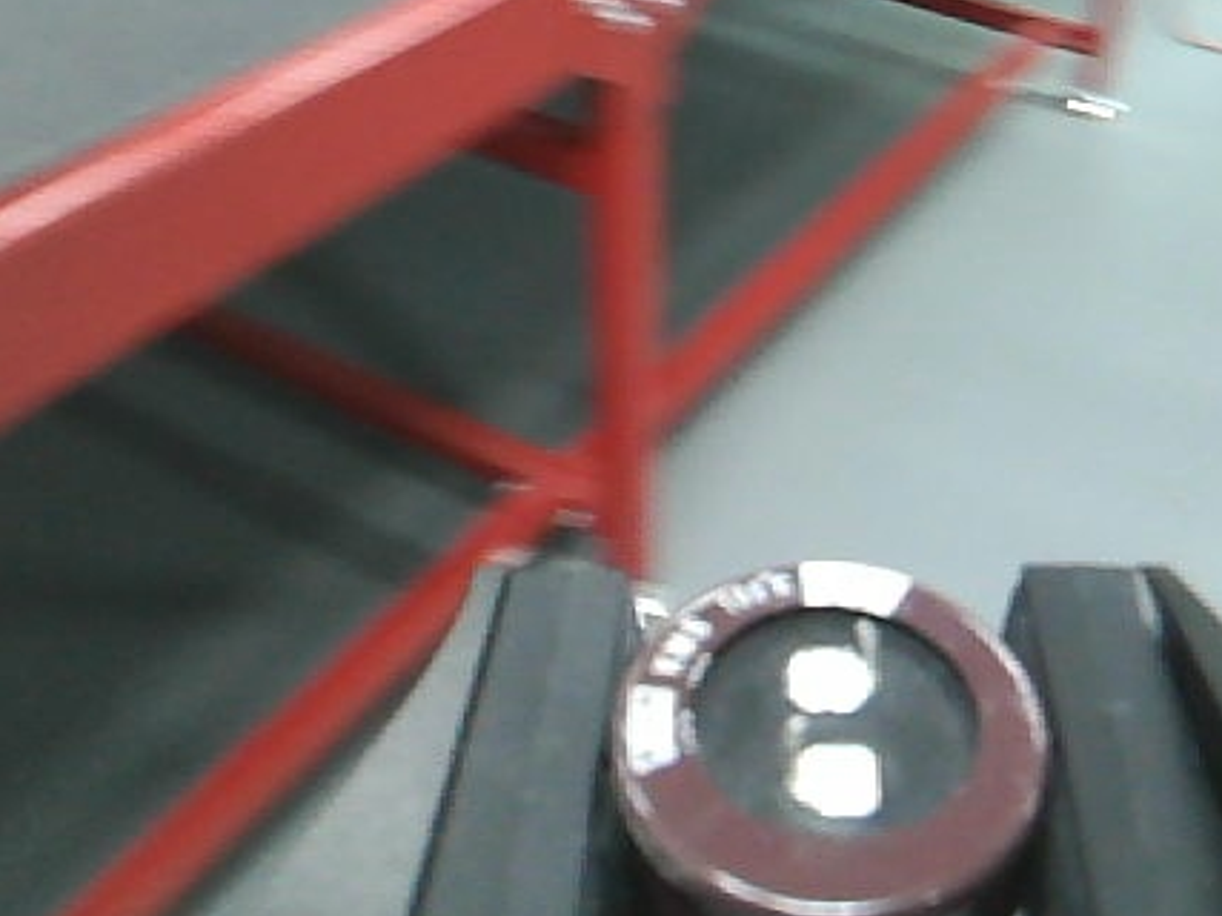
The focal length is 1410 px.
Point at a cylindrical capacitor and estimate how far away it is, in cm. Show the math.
Location: (825, 739)
Edge pixels: (619, 790), (1040, 790)
Size in the image = 1040 - 619 = 421 px
Physical size ≈ 2.8 cm
Depth = focal length · physical size / size in the image = 1410 · 2.8 / 421 = 9.4 cm
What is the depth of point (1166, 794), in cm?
9.6
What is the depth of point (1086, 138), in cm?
220.1
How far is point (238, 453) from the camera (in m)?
1.586
